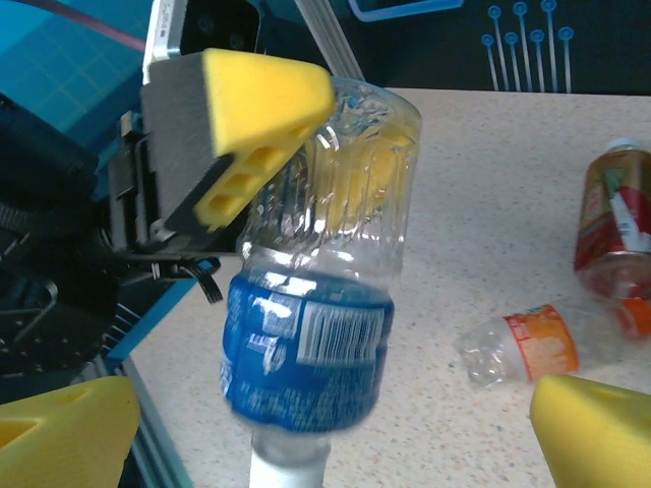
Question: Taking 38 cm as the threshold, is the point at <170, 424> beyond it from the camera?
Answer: yes

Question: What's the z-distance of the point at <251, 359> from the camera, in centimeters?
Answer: 13.3 cm

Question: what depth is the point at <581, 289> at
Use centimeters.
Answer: 38.1 cm

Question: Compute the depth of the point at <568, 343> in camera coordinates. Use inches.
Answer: 12.5 in

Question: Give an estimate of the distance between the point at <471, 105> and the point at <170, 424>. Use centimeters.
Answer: 65.3 cm

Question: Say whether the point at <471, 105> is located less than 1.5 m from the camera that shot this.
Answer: yes

